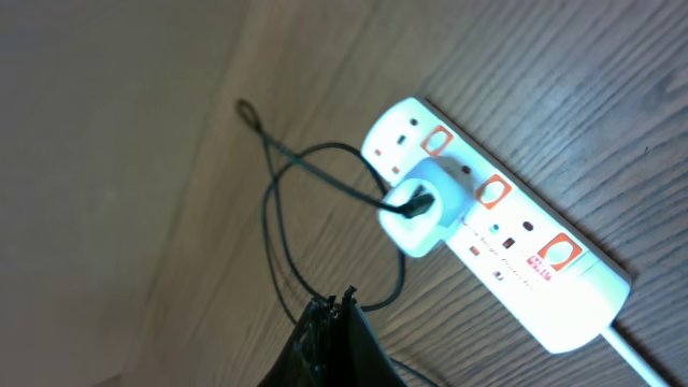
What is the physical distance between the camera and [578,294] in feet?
0.69

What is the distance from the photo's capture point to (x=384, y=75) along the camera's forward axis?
1.032 ft

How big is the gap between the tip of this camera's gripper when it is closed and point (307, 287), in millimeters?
335

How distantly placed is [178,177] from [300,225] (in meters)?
0.28

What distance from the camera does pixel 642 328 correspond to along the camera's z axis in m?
0.21

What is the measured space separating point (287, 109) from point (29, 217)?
395 mm

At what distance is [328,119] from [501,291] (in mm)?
227

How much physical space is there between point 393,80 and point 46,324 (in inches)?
31.30

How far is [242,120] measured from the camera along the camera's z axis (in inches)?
18.31

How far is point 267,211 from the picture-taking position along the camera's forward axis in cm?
45.3

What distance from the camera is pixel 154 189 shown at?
1.853 feet

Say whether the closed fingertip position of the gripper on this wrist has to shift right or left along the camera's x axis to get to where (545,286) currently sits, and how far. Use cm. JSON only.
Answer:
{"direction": "right", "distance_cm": 13.3}

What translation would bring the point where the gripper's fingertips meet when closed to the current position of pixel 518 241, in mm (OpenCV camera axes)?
(119, -2, 137)

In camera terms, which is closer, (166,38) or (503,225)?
(503,225)

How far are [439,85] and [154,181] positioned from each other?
1.534 ft

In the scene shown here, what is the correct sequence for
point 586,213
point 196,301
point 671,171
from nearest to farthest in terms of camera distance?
point 671,171 → point 586,213 → point 196,301

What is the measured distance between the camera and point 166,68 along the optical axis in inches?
16.80

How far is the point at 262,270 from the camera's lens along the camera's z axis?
0.48 meters

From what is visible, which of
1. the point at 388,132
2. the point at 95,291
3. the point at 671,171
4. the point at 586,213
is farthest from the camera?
the point at 95,291

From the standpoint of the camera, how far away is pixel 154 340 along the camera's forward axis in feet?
2.66

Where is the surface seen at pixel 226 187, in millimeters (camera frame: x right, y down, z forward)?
(-168, -6, 513)

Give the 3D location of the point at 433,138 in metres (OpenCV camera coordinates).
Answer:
(0.070, -0.041, 0.264)

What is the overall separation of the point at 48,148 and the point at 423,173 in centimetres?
45.0

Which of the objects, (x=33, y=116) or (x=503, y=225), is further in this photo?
(x=33, y=116)

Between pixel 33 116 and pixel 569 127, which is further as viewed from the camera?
pixel 33 116

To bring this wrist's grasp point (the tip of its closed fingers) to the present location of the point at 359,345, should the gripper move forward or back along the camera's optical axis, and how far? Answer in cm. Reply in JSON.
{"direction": "back", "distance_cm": 2.8}

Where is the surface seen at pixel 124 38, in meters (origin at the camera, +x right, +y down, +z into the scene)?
(-0.235, -0.167, 0.375)
